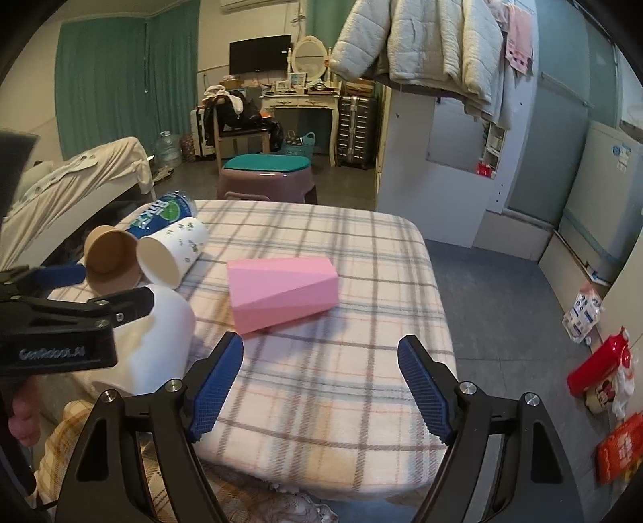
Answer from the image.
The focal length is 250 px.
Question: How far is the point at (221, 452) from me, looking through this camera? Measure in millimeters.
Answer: 136

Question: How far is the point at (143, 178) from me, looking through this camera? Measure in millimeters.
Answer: 1355

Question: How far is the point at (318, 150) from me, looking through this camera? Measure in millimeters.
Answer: 2315

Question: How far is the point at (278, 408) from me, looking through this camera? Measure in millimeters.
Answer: 170

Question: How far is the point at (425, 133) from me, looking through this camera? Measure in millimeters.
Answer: 947

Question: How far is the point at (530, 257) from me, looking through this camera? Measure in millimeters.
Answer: 1225

